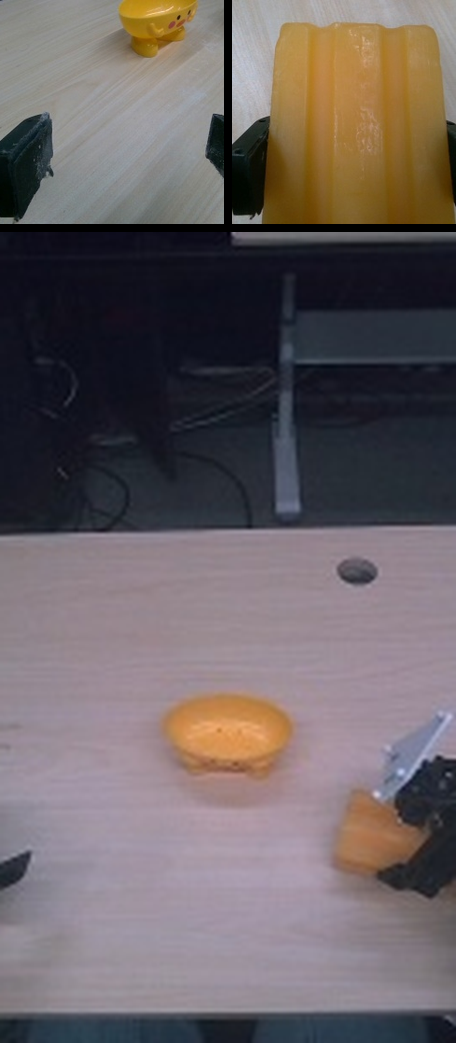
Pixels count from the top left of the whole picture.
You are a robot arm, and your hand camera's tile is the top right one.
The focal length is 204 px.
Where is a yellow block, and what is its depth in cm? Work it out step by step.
Position in the image: (359, 126)
Endpoints: (270, 123), (446, 123)
Apparent span = 446 − 270 = 176 px
Physical span ≈ 6.7 cm
Distance from the camera = focal length × physical span / apparent span = 204 × 6.7 / 176 = 7.8 cm
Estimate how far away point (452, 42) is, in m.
0.134
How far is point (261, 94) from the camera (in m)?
0.131
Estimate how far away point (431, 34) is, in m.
0.084
